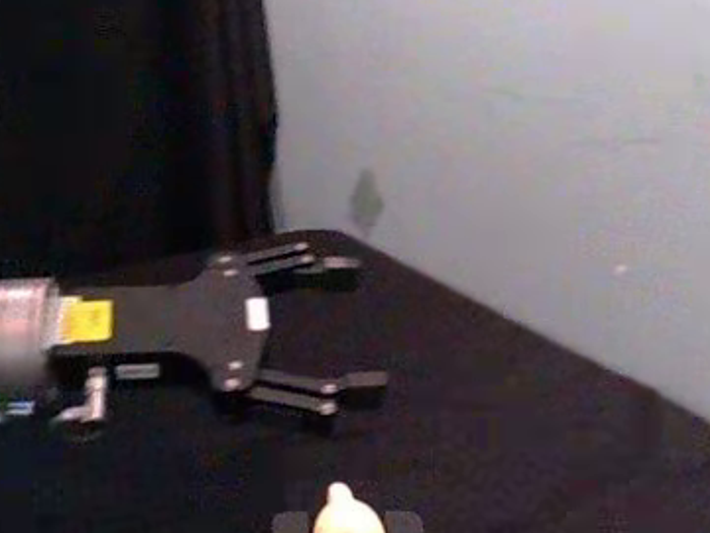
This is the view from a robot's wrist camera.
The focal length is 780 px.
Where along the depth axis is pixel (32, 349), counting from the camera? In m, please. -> Roughly 0.321 m from the viewpoint.
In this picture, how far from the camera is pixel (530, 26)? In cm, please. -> 56.6 cm.
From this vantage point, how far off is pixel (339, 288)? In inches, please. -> Roughly 15.3 in.
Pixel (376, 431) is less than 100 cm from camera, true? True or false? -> True.
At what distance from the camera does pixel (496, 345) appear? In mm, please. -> I'd say 604 mm.
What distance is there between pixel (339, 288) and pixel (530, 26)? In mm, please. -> Just about 286 mm.
